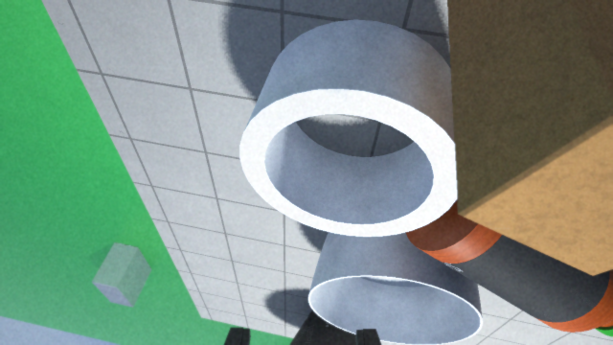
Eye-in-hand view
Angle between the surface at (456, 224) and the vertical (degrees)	0
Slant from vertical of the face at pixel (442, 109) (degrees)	0
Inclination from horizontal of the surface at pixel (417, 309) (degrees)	84
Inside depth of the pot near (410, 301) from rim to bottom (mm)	47
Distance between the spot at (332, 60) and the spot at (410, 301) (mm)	253
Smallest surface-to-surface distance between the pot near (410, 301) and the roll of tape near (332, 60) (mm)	38
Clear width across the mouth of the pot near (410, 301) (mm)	117
